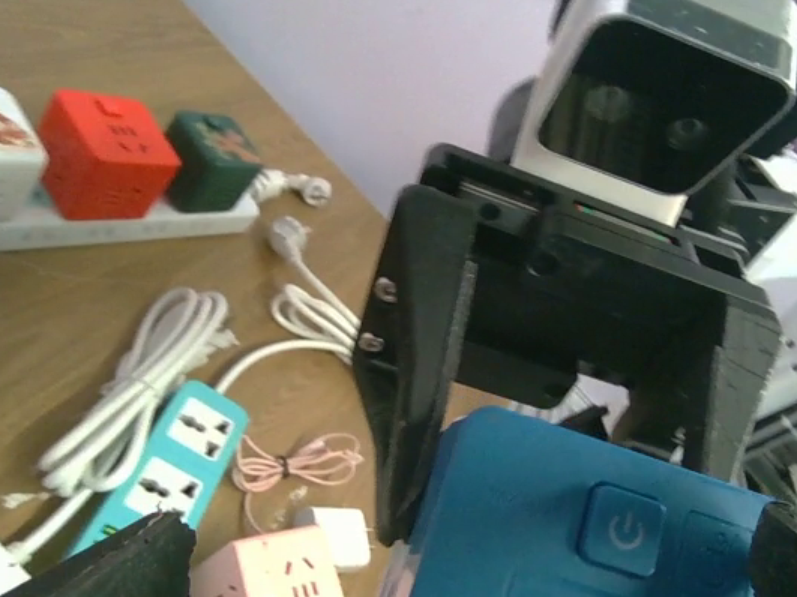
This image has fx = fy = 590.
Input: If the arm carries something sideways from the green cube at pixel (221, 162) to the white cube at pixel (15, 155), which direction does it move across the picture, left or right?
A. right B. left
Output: B. left
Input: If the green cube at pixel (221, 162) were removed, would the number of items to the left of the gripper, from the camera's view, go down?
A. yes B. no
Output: A. yes
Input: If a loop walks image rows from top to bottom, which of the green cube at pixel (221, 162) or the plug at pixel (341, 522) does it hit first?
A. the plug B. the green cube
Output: B. the green cube
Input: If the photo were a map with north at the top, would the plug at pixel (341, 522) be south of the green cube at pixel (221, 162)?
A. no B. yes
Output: B. yes
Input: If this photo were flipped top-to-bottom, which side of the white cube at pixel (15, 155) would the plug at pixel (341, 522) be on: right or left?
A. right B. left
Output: A. right
